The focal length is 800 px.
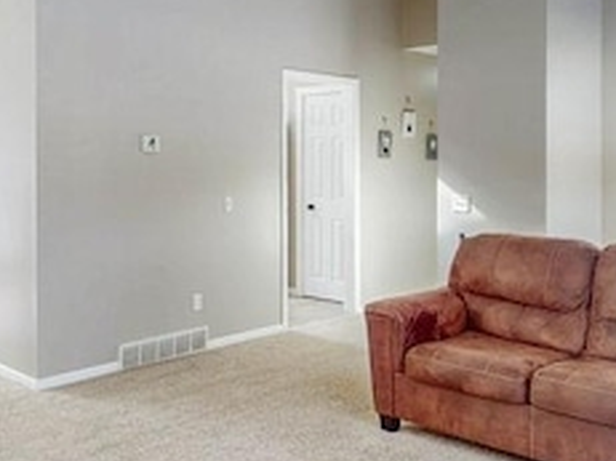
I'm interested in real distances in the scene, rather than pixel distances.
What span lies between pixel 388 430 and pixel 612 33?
3.91 m

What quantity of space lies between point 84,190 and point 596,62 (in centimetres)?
397

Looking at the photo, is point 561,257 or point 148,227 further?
point 148,227

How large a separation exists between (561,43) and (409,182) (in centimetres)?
223

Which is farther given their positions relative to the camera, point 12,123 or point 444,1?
point 444,1

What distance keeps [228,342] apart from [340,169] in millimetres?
2407

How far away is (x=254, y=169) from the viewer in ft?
20.4

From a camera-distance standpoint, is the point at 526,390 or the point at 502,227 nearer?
the point at 526,390

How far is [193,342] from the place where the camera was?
5.69 meters

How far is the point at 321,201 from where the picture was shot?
7.96 m

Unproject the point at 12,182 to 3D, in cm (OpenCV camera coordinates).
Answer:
(-189, -30, 490)

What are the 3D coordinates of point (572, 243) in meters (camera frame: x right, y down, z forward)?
(1.32, 0.07, 4.23)

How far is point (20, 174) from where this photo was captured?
4.82 metres

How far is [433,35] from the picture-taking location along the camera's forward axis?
7430mm

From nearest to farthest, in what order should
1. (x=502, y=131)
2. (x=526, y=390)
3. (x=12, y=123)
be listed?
(x=526, y=390), (x=12, y=123), (x=502, y=131)

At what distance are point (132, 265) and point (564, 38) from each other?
3422 mm

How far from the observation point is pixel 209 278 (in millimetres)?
5854

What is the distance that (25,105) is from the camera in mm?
4753

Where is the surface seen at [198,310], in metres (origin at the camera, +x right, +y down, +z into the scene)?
(-0.81, 0.59, 5.77)

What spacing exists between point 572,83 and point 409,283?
2.54 meters

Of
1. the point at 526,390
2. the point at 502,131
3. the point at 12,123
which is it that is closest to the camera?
the point at 526,390

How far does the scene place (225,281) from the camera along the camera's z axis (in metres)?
5.99

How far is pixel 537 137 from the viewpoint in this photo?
572cm
